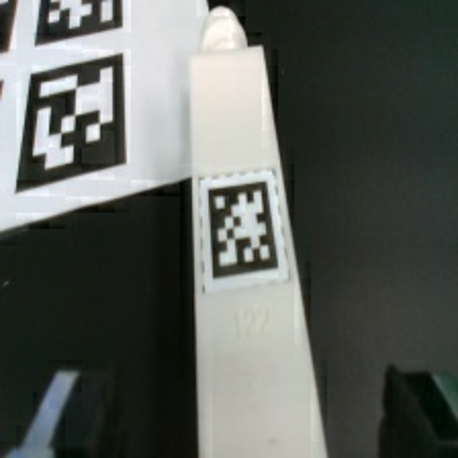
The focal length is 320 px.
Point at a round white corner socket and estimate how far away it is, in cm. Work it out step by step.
Location: (221, 31)
Edge pixels: (203, 29), (242, 29)
Span in pixels = 242 - 203 = 39 px
Physical span ≈ 1.8 cm
Distance from the camera = focal length · physical span / span in pixels = 320 · 1.8 / 39 = 14.8 cm
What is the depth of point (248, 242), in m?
0.100
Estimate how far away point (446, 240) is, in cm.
13.7
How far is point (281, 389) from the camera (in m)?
0.084
